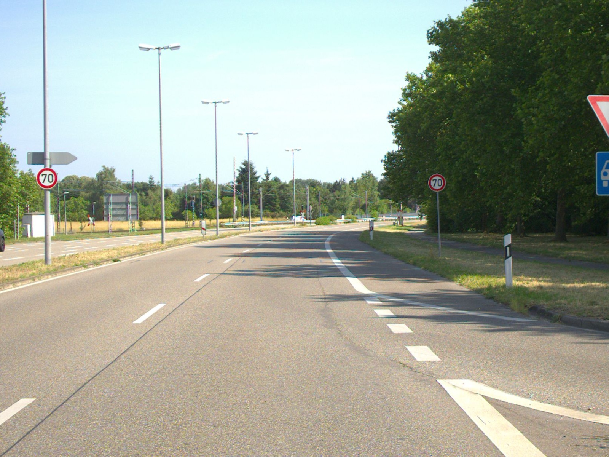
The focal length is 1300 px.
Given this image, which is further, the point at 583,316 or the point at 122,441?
the point at 583,316

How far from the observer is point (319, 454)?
8.34 m

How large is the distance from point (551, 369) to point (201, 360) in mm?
3627

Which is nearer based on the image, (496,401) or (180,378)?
(496,401)

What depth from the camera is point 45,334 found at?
16.9 metres

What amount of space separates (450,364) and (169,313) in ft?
26.2

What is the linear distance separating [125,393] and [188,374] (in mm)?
1472

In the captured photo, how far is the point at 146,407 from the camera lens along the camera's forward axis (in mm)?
10350

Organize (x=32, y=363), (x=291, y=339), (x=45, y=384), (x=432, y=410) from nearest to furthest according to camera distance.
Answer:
1. (x=432, y=410)
2. (x=45, y=384)
3. (x=32, y=363)
4. (x=291, y=339)

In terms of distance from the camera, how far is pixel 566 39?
4579 cm

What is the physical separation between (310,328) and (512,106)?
134ft

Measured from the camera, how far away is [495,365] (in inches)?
524

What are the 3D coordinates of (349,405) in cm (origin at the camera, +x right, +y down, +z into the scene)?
(36, 141, 1048)

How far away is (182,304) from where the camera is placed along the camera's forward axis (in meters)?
22.1

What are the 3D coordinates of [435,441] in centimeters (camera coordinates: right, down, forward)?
(88, 143, 881)

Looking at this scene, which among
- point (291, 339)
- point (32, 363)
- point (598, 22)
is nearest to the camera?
point (32, 363)

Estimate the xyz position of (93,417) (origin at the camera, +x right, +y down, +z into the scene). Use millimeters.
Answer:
(-1581, 1404, 9778)

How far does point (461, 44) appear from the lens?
62574 millimetres

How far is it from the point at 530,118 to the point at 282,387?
4631 centimetres

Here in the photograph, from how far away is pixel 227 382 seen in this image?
466 inches

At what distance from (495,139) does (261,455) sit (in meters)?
54.4

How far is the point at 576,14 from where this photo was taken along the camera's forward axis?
148 feet

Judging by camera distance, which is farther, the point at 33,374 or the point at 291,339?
the point at 291,339
